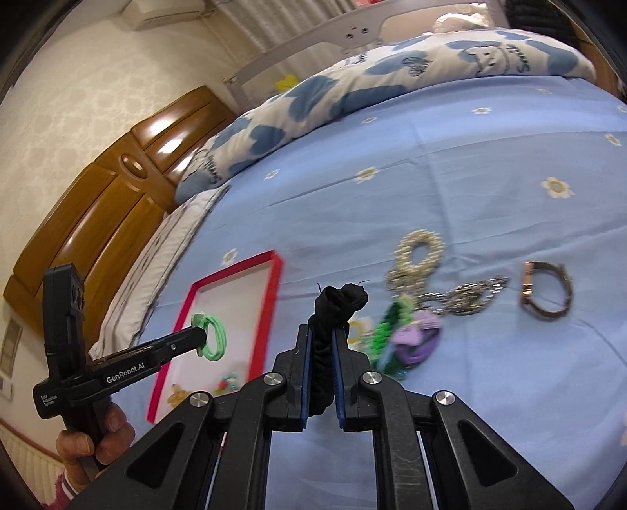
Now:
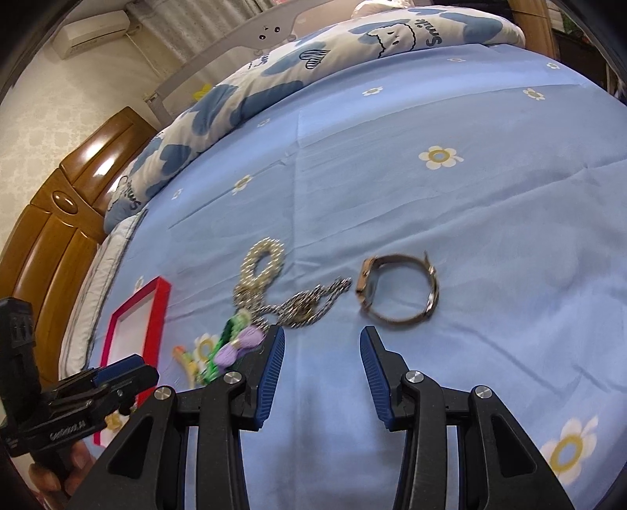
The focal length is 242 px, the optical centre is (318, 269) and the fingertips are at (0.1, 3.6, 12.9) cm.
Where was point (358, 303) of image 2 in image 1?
[516, 298]
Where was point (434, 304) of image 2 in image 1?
[570, 304]
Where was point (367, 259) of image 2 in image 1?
[527, 262]
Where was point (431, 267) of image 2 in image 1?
[567, 276]
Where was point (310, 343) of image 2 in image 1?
[479, 329]
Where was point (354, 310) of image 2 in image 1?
[513, 303]
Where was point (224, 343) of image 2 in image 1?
[395, 324]
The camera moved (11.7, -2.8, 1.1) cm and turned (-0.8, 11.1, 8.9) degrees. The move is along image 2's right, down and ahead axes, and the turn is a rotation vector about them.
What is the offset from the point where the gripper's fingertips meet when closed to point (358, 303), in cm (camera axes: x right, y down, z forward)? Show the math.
Match in image 1: (516, 298)
Lens distortion: too large to triangulate
Estimated depth ≈ 18.7 cm
Right of the camera = (x - centre x) * depth / focal length = (358 - 318) * 18.7 / 242 = 3.1 cm
Down from the camera = (y - centre y) * depth / focal length = (303 - 269) * 18.7 / 242 = 2.6 cm
Offset = (right, down, depth) - fingertips = (3.1, 2.6, 18.7) - (0.1, 3.6, 12.9) = (3.0, -1.0, 5.8) cm
Between the fingers? no
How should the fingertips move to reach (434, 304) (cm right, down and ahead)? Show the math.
Match in image 1: (570, 304)
Lens distortion: too large to triangulate
Estimated depth ≈ 15.1 cm
Right of the camera ≈ 7.9 cm
Down from the camera ≈ 2.4 cm
Offset = (right, down, depth) - fingertips = (7.9, 2.4, 15.1) - (0.1, 3.6, 12.9) = (7.8, -1.2, 2.2) cm
Between the fingers? no
